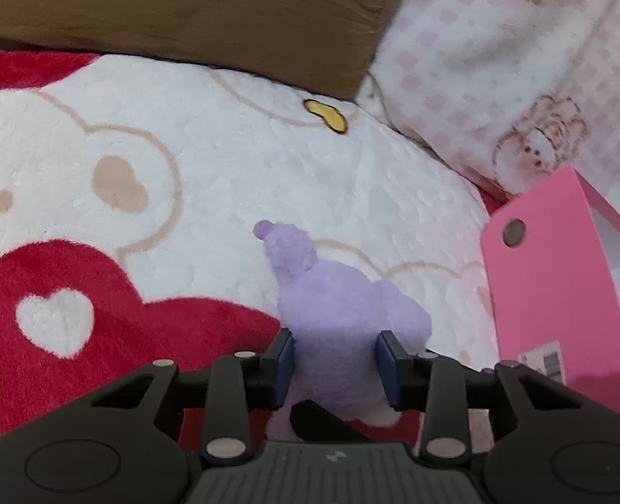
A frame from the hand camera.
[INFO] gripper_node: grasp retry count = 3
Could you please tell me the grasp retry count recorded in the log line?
The recorded grasp retry count is 3.
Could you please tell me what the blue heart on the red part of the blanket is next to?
The heart is white, not blue.
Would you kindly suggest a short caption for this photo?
Gripper reaching for a soft toy on a bed
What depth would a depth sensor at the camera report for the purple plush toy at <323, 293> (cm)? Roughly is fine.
15
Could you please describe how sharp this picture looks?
The picture looks somewhat soft, with fine details slightly blurred.
